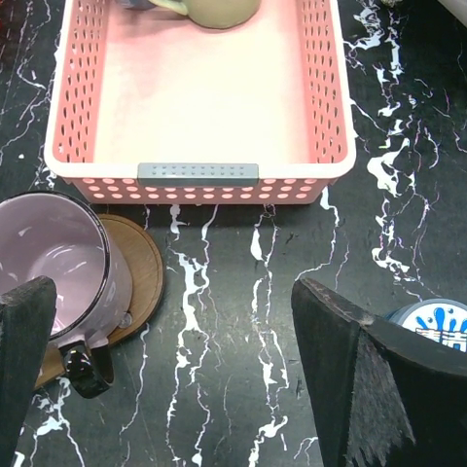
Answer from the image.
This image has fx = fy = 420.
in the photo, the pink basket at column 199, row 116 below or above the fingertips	Above
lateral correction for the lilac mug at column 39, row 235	3.7 in left
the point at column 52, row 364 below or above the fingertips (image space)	Below
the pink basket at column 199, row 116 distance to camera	15.2 in
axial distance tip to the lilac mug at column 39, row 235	4.0 in
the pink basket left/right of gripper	Right
